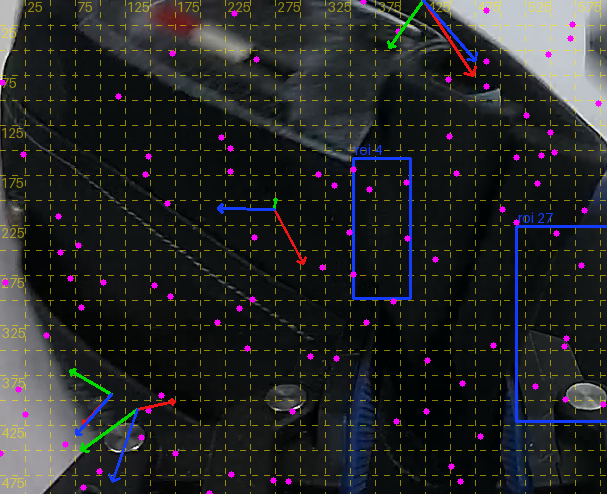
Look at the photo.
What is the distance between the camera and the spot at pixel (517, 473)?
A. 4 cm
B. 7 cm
B.

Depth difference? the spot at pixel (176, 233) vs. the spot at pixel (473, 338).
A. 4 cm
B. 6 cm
B.

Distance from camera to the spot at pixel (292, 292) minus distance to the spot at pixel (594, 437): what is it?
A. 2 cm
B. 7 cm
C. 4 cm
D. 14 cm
B.

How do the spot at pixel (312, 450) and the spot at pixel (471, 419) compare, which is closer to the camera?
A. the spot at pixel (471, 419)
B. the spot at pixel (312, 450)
B.

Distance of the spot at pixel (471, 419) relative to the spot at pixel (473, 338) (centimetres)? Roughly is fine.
2 cm

